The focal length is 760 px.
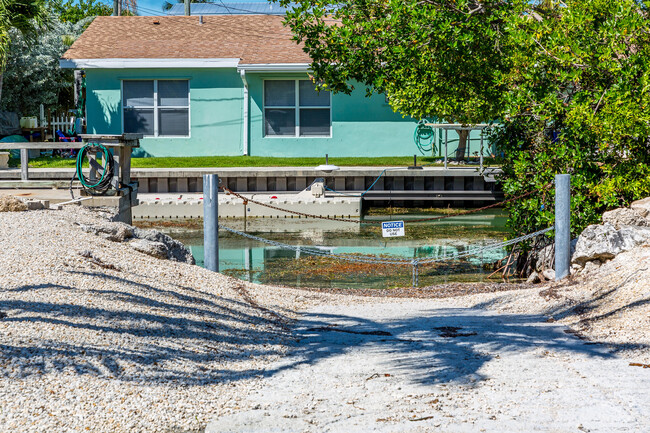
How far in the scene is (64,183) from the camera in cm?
1393

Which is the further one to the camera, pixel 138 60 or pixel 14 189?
pixel 138 60

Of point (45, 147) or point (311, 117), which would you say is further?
point (311, 117)

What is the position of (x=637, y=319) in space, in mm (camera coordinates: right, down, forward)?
(2743, 904, 6664)

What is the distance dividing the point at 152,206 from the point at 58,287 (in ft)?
43.7

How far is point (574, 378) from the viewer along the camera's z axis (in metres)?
5.29

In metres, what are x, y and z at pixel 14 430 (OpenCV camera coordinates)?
(-1.69, 1.16, 4.13)

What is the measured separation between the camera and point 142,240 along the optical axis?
9914 mm

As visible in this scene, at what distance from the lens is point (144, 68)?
25.5 meters

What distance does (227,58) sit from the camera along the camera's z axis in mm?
25469

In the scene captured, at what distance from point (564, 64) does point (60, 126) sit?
25.4 m

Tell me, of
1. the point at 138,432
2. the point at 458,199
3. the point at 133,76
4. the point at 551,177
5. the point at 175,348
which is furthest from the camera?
the point at 133,76

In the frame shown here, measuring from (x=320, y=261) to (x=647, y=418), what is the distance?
32.9 ft

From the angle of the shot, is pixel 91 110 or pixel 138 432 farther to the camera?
pixel 91 110

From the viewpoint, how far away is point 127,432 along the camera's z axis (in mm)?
4316

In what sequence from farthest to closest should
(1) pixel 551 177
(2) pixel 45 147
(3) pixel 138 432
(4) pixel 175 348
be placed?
(2) pixel 45 147
(1) pixel 551 177
(4) pixel 175 348
(3) pixel 138 432

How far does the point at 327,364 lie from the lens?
5.77 metres

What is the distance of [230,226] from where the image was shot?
62.2 ft

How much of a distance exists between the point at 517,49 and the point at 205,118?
51.2ft

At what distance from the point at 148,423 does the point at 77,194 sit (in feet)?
31.3

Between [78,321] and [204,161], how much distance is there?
750 inches

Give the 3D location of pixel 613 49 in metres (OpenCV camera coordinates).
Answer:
(3.81, -2.21, 10.03)

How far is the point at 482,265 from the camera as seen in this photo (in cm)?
1394
